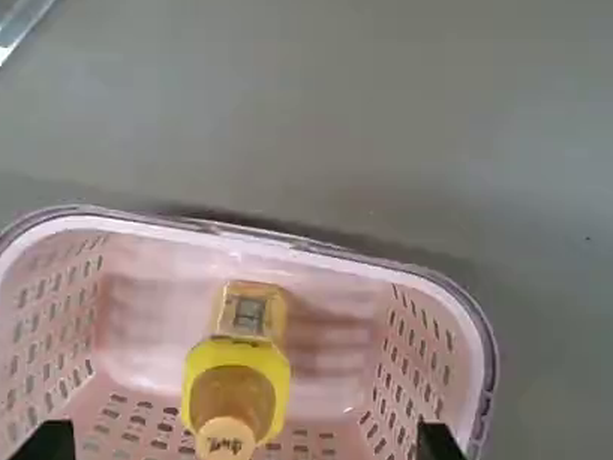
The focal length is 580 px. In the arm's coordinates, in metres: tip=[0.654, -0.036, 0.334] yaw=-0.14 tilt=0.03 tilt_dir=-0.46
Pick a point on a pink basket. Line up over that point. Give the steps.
Pink basket: pixel (23, 325)
Where the gripper would land: (264, 247)
Gap right in the picture ≈ -0.148 m
Gap up in the picture ≈ -0.028 m
Picture right, in the arm's axes = (cos(yaw), sin(yaw)) = (cos(-0.14), sin(-0.14)) = (0.990, -0.140)
Picture up, in the arm's axes = (-sin(yaw), cos(yaw)) = (0.140, 0.990)
Move = gap right * picture right + gap up * picture up = -0.148 * (0.990, -0.140) + (-0.028) * (0.140, 0.990) = (-0.150, -0.007) m
Target = tip + move = (0.654, -0.036) + (-0.150, -0.007) = (0.504, -0.043) m
Length of the move = sqrt((-0.150)^2 + (-0.007)^2) = 0.150 m
Lined up before moving (within 0.02 m)? 0.150 >= 0.02, so no
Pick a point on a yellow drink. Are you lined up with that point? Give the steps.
Yellow drink: pixel (233, 376)
Where the gripper would land: (264, 247)
Gap right in the picture ≈ -0.014 m
Gap up in the picture ≈ -0.041 m
Picture right, in the arm's axes = (cos(yaw), sin(yaw)) = (cos(-0.14), sin(-0.14)) = (0.990, -0.140)
Picture up, in the arm's axes = (-sin(yaw), cos(yaw)) = (0.140, 0.990)
Move = gap right * picture right + gap up * picture up = -0.014 * (0.990, -0.140) + (-0.041) * (0.140, 0.990) = (-0.020, -0.039) m
Target = tip + move = (0.654, -0.036) + (-0.020, -0.039) = (0.634, -0.075) m
Length of the move = sqrt((-0.020)^2 + (-0.039)^2) = 0.044 m
Lined up (within 0.02 m)? 0.044 >= 0.02, so no
